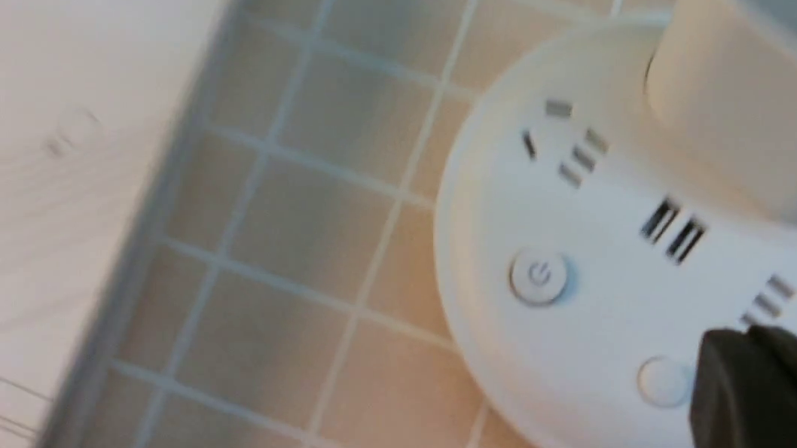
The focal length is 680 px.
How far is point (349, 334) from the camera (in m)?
0.211
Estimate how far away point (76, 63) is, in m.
0.187
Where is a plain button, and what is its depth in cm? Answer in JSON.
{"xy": [663, 379], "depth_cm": 17.5}
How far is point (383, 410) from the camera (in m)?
0.206
